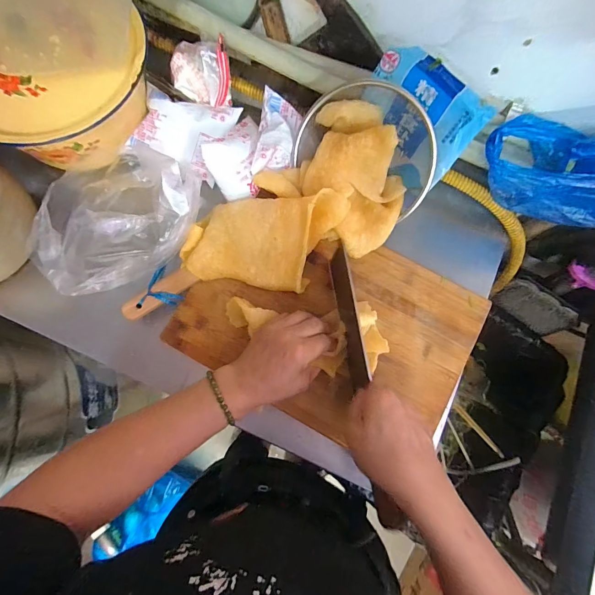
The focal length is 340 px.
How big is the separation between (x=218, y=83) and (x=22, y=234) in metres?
0.318

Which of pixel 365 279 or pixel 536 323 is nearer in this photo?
pixel 365 279

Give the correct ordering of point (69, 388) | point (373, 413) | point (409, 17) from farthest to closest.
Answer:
point (69, 388)
point (409, 17)
point (373, 413)

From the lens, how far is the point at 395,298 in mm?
455

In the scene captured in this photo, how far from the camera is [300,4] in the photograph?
1.463ft

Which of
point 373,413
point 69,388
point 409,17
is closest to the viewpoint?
point 373,413

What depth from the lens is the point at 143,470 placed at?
0.318 m

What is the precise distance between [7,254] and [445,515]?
0.555 meters

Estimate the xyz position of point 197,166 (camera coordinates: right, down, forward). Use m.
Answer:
(-0.141, -0.183, 0.481)

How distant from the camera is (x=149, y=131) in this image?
457 millimetres

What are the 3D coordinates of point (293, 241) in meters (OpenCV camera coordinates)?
(-0.005, -0.069, 0.424)

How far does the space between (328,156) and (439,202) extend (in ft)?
0.699

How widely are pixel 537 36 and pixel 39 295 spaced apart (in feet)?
2.310

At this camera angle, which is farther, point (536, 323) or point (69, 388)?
point (69, 388)

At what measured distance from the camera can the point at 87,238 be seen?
0.460m

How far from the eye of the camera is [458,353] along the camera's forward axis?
17.16 inches

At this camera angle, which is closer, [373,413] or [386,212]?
[373,413]

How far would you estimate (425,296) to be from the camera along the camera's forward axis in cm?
45.3

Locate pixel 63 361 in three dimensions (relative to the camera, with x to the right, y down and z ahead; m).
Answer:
(-0.512, 0.140, 0.751)

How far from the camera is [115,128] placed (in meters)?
0.429

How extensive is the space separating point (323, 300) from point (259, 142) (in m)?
0.222

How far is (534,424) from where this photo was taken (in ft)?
1.925

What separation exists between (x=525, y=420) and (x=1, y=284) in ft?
2.734
